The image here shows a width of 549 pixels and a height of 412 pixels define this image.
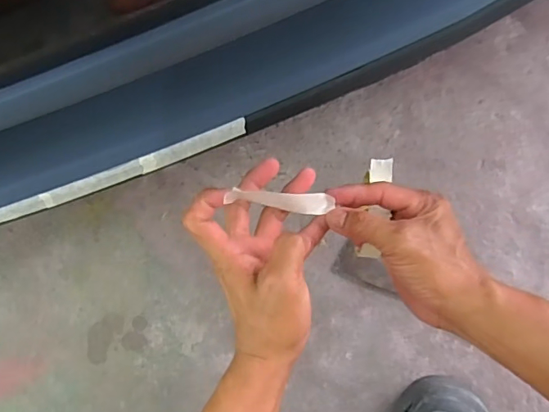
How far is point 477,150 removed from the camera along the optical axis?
2.074 ft

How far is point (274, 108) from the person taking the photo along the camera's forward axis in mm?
441

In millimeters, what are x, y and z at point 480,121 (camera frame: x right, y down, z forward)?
(246, -100, 634)

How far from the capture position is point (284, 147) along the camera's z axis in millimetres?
633

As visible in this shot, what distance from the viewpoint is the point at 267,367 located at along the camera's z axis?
0.347 m

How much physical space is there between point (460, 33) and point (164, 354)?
47.4 cm

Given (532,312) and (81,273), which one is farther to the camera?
(81,273)

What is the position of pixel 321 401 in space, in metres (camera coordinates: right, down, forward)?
(0.057, 0.243, 0.596)

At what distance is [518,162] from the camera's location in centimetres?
62.7

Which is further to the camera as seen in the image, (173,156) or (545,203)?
(545,203)

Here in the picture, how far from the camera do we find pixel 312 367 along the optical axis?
0.601m

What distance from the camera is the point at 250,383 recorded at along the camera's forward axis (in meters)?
0.342

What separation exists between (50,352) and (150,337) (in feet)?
0.467

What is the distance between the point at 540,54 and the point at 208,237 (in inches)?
19.77

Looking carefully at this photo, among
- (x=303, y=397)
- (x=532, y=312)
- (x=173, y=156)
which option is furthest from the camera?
(x=303, y=397)

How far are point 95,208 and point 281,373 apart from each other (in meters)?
0.385

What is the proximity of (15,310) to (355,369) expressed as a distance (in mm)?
453

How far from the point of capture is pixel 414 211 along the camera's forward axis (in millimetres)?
399

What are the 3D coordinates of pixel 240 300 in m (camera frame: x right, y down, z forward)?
(-0.025, 0.069, 0.350)

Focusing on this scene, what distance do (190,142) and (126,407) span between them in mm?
378

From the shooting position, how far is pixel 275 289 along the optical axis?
33.8 centimetres

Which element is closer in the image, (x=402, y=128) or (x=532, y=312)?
(x=532, y=312)

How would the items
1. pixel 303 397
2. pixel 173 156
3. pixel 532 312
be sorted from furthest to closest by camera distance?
pixel 303 397, pixel 173 156, pixel 532 312
